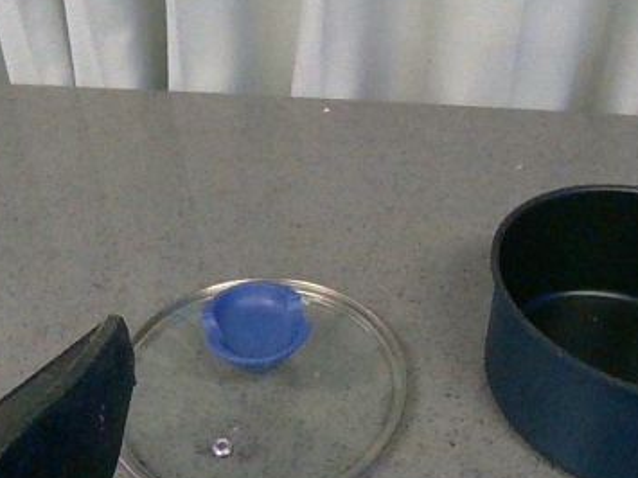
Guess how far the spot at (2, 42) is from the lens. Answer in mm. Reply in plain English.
Measured from the camera, the spot at (2, 42) is 717mm away.

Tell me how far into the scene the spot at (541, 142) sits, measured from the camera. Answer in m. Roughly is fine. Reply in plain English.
From the lens, the spot at (541, 142) is about 0.65m away.

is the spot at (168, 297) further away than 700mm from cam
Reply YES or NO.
NO

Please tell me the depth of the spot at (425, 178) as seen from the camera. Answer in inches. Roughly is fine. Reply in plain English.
The estimated depth of the spot at (425, 178) from the camera is 24in.

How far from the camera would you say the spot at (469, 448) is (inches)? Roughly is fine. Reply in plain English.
The depth of the spot at (469, 448) is 15in.

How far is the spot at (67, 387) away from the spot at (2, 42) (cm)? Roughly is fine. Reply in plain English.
The distance from the spot at (67, 387) to the spot at (2, 42) is 73cm.

